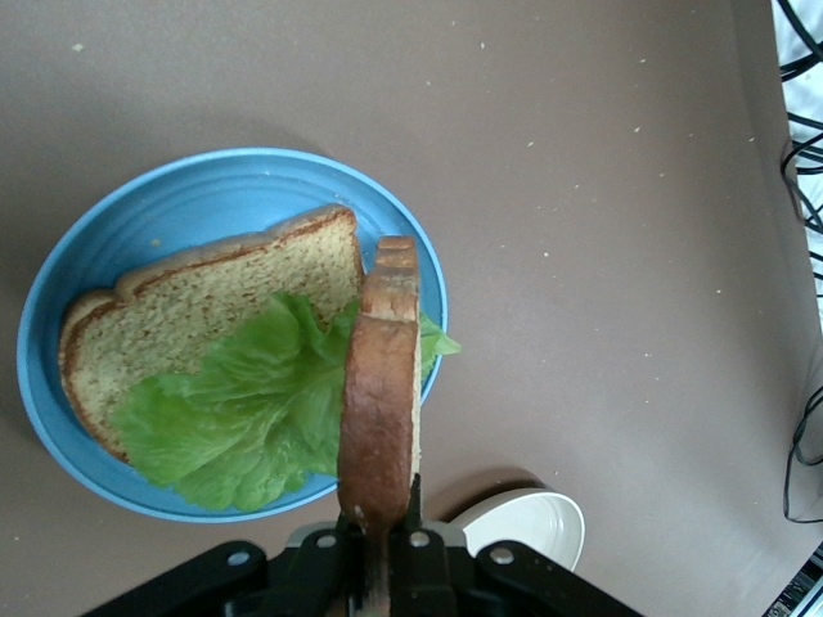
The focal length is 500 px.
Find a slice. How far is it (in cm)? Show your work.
Position in the image: (142, 328)
Endpoints: (69, 400), (350, 209)
Apparent size = sqrt((350 - 69)^2 + (400 - 209)^2) = 340 px
Actual size: about 14.8 cm
Depth = focal length * actual size / apparent size = 500 * 14.8 / 340 = 21.8 cm
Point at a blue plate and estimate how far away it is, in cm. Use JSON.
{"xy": [212, 196], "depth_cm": 21.7}
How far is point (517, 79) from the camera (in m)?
0.280
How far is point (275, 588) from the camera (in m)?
0.094
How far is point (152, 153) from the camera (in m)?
0.213
